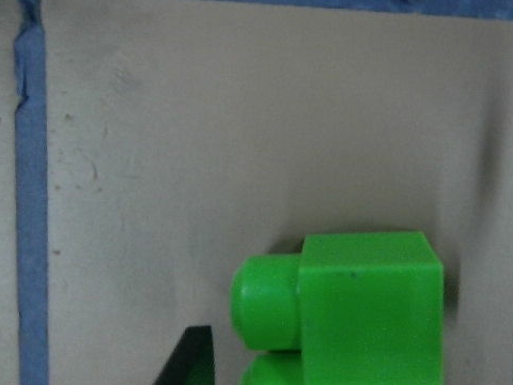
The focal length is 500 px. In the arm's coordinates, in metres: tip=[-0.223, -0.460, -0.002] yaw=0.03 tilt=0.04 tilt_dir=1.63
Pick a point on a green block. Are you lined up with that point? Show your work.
Green block: pixel (355, 303)
Where the gripper would land: (361, 335)
Offset right in the image ≈ -0.002 m
Offset up in the image ≈ 0.022 m
Image right, in the arm's axes = (cos(yaw), sin(yaw)) = (cos(0.03), sin(0.03)) = (1.000, 0.030)
Image up, in the arm's axes = (-sin(yaw), cos(yaw)) = (-0.030, 1.000)
Move = offset right × image right + offset up × image up = -0.002 × (1.000, 0.030) + 0.022 × (-0.030, 1.000) = (-0.003, 0.022) m
Goal = tip + move = (-0.223, -0.460) + (-0.003, 0.022) = (-0.226, -0.438) m
Length of the move = √((-0.003)² + 0.022²) = 0.022 m
Lined up (within 0.02 m)? 0.022 ≥ 0.02, so no
